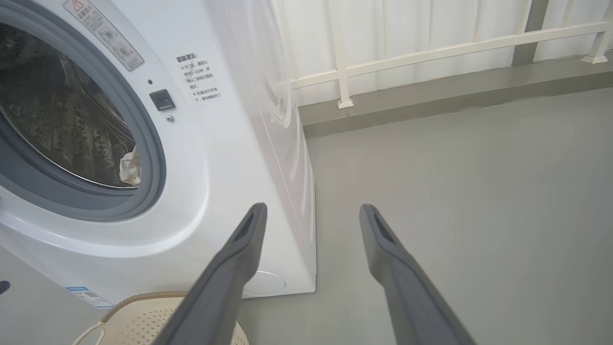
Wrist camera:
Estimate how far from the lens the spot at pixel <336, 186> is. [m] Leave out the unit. 0.758
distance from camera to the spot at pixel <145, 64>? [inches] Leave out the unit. 9.7
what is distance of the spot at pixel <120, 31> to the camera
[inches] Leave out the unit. 9.0
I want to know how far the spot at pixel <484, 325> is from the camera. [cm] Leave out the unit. 38.8
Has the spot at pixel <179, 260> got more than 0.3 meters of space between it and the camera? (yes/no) Yes
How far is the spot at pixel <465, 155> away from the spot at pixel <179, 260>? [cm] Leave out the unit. 81.9
